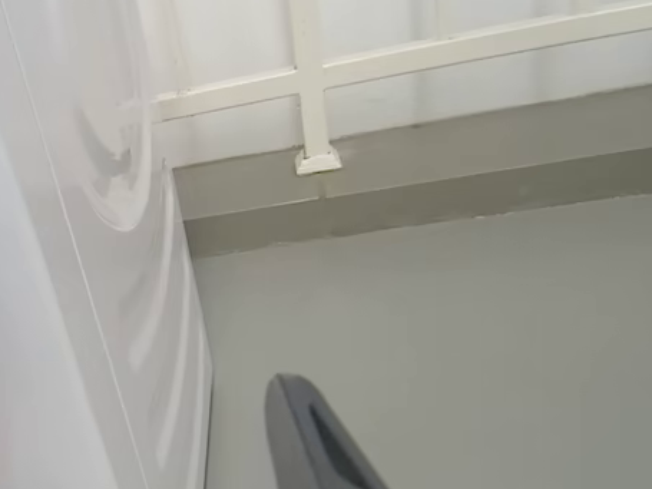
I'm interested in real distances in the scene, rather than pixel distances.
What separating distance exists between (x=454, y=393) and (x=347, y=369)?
0.414ft

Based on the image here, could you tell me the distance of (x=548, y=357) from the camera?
900mm

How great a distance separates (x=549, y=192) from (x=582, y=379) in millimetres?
434

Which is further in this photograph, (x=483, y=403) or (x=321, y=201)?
(x=321, y=201)

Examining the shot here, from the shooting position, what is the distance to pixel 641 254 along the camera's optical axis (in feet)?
3.556

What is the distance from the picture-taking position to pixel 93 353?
398mm

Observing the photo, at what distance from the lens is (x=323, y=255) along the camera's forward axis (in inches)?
45.78

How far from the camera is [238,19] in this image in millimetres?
1169

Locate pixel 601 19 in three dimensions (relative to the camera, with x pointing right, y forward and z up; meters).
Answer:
(0.404, 1.260, 0.344)

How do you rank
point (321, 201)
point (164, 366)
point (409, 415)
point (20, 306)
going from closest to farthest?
1. point (20, 306)
2. point (164, 366)
3. point (409, 415)
4. point (321, 201)

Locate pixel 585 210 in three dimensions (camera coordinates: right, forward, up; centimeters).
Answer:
(37.0, 121.4, 4.9)

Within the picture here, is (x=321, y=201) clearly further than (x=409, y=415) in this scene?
Yes

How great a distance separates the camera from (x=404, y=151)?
51.11 inches

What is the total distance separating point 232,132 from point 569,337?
0.628m

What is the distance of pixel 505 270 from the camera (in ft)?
3.550

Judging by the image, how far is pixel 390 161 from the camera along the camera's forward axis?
1.274 m

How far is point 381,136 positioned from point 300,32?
28.5cm

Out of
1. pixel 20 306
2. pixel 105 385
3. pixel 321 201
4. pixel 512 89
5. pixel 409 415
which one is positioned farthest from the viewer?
pixel 512 89

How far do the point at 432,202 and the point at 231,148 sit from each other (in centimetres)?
34.8

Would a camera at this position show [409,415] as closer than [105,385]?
No

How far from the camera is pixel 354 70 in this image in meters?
1.207

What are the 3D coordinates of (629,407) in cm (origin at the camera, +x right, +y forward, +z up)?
(29.4, 81.6, -16.6)

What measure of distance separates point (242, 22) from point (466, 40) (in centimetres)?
34.9
